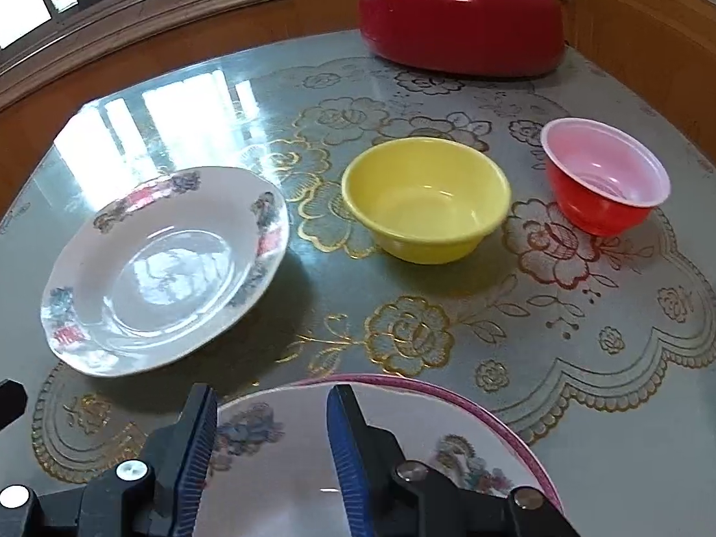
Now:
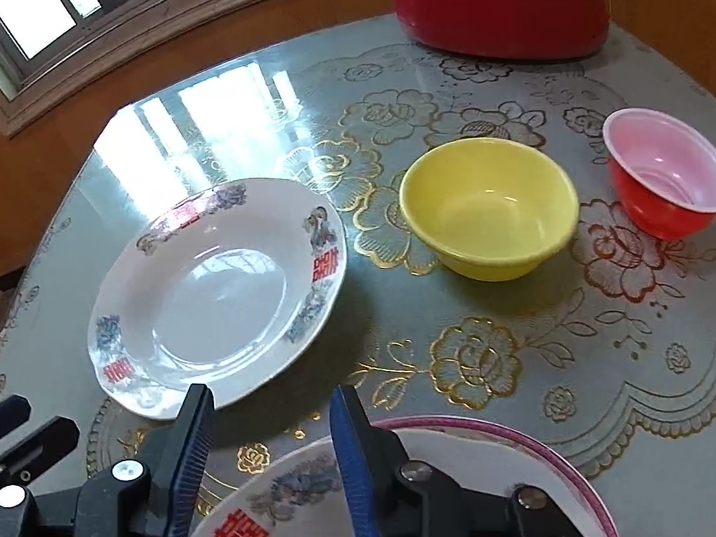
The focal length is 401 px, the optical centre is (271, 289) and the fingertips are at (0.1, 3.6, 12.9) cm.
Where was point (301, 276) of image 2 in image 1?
[246, 253]
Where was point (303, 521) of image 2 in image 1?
[241, 472]
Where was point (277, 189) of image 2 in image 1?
[229, 176]
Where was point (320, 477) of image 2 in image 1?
[257, 427]
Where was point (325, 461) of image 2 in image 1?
[262, 411]
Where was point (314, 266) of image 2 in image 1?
[259, 243]
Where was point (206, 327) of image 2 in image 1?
[154, 297]
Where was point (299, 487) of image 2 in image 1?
[236, 437]
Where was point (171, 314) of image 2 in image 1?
[121, 287]
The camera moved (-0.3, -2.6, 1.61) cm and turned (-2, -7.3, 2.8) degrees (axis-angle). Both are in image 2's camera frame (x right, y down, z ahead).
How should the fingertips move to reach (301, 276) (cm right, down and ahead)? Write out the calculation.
Match in image 1: (246, 253)
Lens distortion: small
Without the rotation = (246, 253) rotated by (2, 7.3, -2.8) degrees = (295, 239)
Disparity in y = 239 - 276 = -37 px
Pixels from centre = 239 - 289 = -50 px
Depth = (focal length * move down - pixels from centre * move ahead) / disparity = (401 * (-2.6) - (-50) * 1.61) / (-37) = (-1042.6 - (-80.5)) / (-37) = -962.1 / (-37) = 26.0 cm
Right of the camera = (x - centre x) * depth / focal length = (301 - 271) * 26.0 / 401 = 1.9 cm
Down from the camera = (y - centre y) * depth / focal length = (276 - 289) * 26.0 / 401 = -0.8 cm
Offset = (right, down, depth) - fingertips = (1.9, -0.8, 26.0) - (0.1, 3.6, 12.9) = (1.8, -4.4, 13.1) cm
If I closed now, would that point be between the fingertips? no
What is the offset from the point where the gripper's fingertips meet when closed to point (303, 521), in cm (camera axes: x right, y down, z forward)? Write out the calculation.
Match in image 1: (241, 472)
Lens distortion: too large to triangulate
Depth by eye: about 15.9 cm
Right of the camera: about 1.5 cm
Down from the camera: about 10.5 cm
Offset = (right, down, depth) - fingertips = (1.5, 10.5, 15.9) - (0.1, 3.6, 12.9) = (1.4, 6.9, 3.0) cm
If I closed now, would that point be between the fingertips? no
